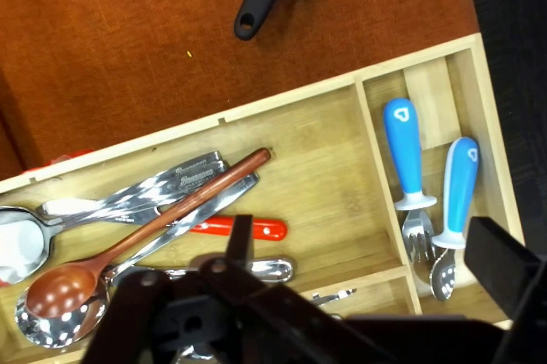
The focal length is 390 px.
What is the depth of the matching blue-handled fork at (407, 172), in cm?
32.1
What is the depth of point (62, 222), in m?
0.345
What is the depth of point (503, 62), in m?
0.898
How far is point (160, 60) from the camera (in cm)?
43.3
